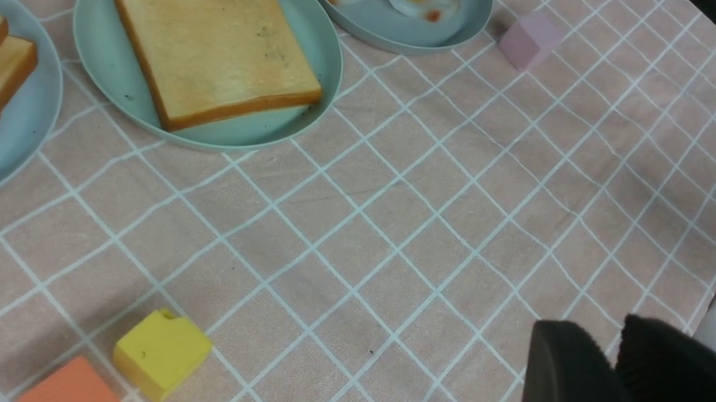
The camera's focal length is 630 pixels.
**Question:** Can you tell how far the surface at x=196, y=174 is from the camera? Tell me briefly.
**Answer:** That's 41.1 cm.

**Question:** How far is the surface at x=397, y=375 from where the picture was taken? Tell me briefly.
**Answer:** 39.1 cm from the camera.

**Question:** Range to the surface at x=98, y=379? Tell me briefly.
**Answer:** Approximately 30.2 cm.

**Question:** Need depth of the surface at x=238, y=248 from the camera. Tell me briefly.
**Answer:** 39.6 cm, roughly.

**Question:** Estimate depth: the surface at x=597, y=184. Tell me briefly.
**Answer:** That's 54.7 cm.

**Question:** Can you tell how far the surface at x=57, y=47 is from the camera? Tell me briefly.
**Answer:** That's 42.0 cm.

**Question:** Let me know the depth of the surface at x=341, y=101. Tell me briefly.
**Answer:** I'd estimate 48.8 cm.

